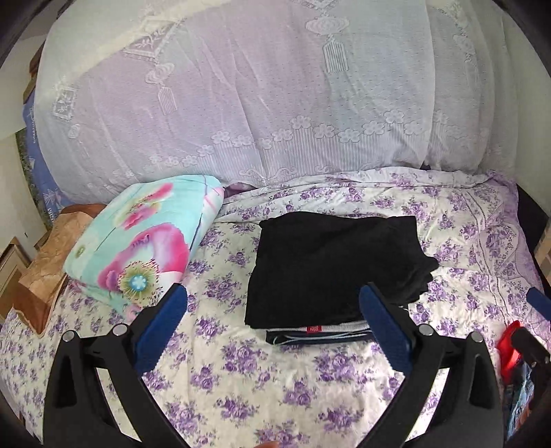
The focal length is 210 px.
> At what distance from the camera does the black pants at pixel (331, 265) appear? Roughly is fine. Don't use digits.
thirty-two centimetres
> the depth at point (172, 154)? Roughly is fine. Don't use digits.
fifty-six centimetres
